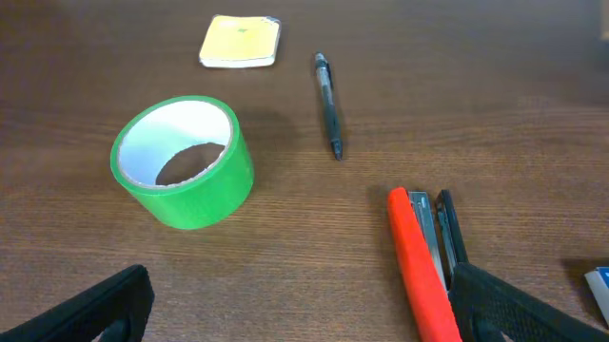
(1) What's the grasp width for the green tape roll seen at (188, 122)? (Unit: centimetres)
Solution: 8.1 centimetres wide.
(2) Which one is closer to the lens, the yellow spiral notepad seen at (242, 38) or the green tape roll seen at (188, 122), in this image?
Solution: The green tape roll is in front.
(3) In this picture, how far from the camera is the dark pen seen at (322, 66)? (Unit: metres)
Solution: The depth is 0.313 metres.
